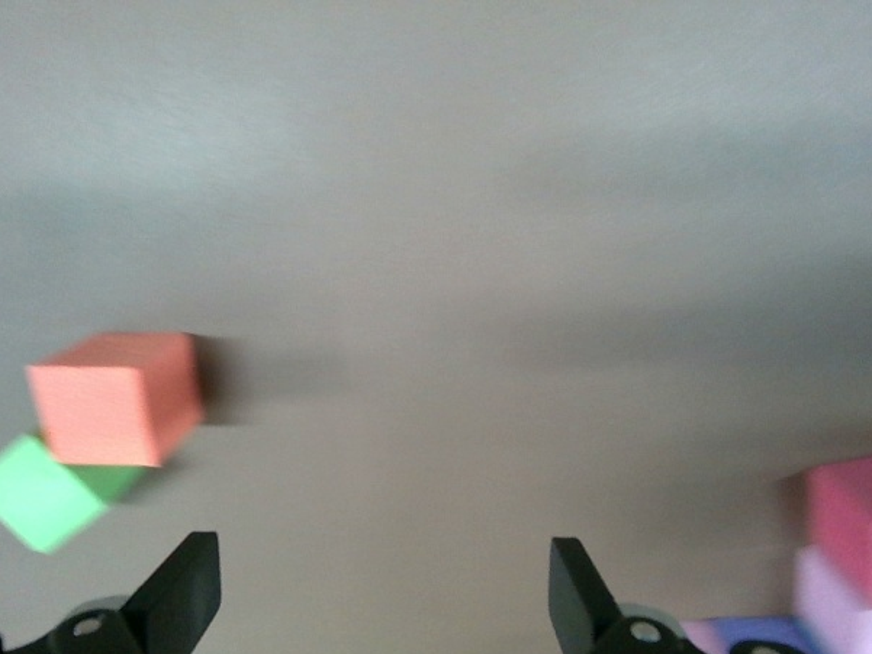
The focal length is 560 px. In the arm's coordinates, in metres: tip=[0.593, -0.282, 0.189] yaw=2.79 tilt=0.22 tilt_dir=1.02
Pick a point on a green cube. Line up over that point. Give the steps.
Green cube: pixel (34, 495)
Spot straight below the gripper: (417, 359)
Gap right in the image ≈ -0.226 m
Gap up in the image ≈ -0.066 m
Image right, in the arm's axes = (cos(yaw), sin(yaw)) = (cos(2.79), sin(2.79)) = (-0.939, 0.344)
Image up, in the arm's axes = (-sin(yaw), cos(yaw)) = (-0.344, -0.939)
Move = gap right · image right + gap up · image up = -0.226 · (-0.939, 0.344) + (-0.066) · (-0.344, -0.939) = (0.235, -0.016) m
Goal = tip + move = (0.593, -0.282) + (0.235, -0.016) = (0.828, -0.298) m
Length of the move = √(0.235² + (-0.016)²) = 0.236 m
Lined up before the move (within 0.02 m)? 0.236 ≥ 0.02, so no
